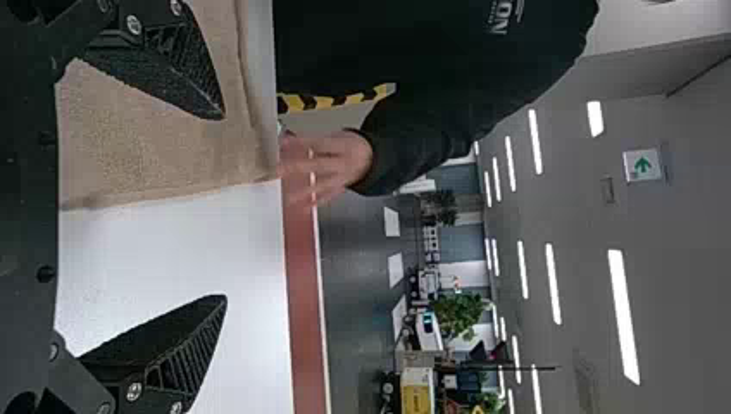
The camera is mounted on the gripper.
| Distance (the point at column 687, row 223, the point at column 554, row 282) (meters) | 3.6 |
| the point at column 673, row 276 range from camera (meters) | 2.8 |
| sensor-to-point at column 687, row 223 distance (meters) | 2.6 |
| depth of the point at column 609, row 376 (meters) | 4.2 |
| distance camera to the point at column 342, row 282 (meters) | 3.8 |
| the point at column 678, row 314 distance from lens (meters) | 2.8 |
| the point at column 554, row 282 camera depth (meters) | 5.9 |
